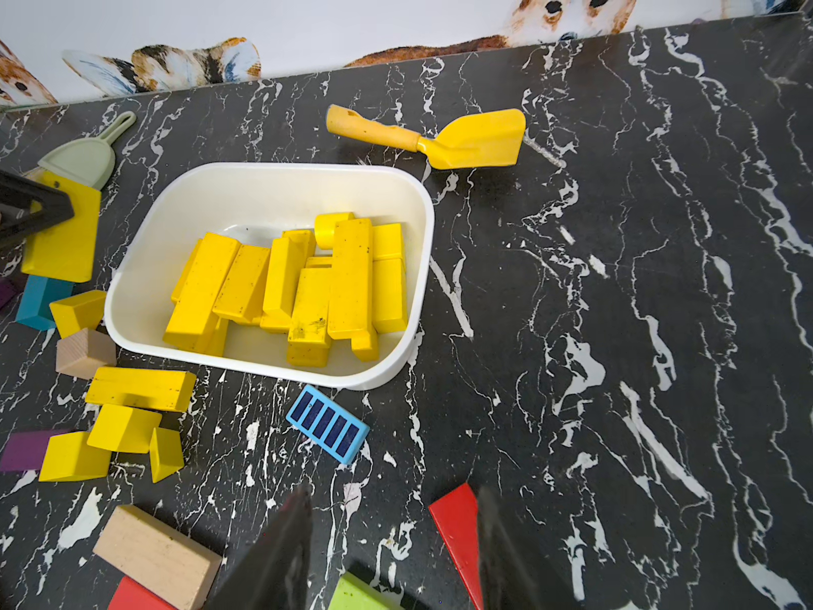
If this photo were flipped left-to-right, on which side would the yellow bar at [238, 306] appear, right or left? right
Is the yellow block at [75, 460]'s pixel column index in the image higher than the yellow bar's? no
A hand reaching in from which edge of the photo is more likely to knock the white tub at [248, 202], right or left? left
